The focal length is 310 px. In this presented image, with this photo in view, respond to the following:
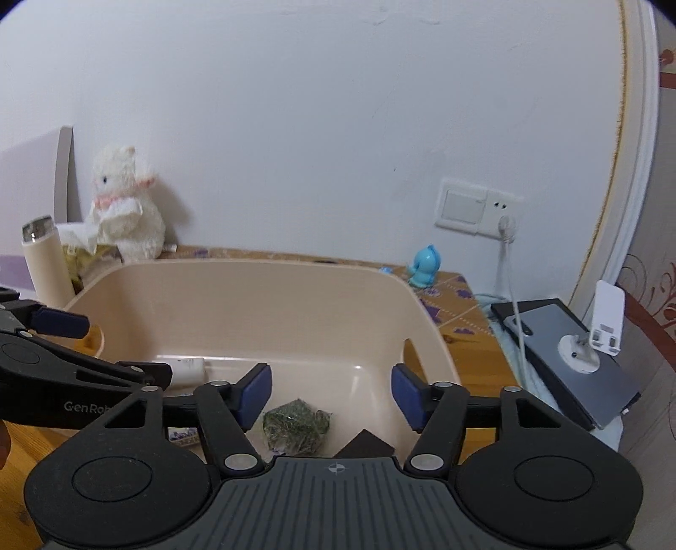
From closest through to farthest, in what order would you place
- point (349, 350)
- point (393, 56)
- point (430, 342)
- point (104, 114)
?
point (430, 342) → point (349, 350) → point (393, 56) → point (104, 114)

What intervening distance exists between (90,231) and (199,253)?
0.222 m

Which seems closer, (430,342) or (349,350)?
(430,342)

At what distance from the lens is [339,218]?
0.545 meters

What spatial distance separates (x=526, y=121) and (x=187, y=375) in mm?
636

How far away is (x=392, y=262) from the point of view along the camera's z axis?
0.583 metres

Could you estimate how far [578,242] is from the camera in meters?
0.523

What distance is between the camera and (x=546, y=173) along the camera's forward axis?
0.461m

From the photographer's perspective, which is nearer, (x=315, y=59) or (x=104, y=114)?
(x=315, y=59)

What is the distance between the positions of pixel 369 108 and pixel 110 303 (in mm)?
452

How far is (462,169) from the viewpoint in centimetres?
48.1

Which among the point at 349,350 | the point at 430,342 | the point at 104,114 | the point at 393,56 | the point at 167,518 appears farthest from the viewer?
the point at 104,114

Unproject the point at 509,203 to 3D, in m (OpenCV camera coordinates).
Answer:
(0.322, -0.171, 0.499)

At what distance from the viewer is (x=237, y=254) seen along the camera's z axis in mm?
564

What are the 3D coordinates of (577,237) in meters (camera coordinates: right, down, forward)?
(0.517, -0.126, 0.518)

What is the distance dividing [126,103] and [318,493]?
2.241 feet

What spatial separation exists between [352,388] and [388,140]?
386mm

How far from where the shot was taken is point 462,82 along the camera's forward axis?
0.399m

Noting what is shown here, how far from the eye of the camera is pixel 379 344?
310 mm

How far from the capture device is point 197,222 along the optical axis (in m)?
0.561

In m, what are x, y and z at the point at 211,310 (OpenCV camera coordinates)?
(-0.123, 0.014, 0.302)

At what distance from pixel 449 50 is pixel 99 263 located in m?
0.655

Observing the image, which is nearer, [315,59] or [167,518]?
[167,518]
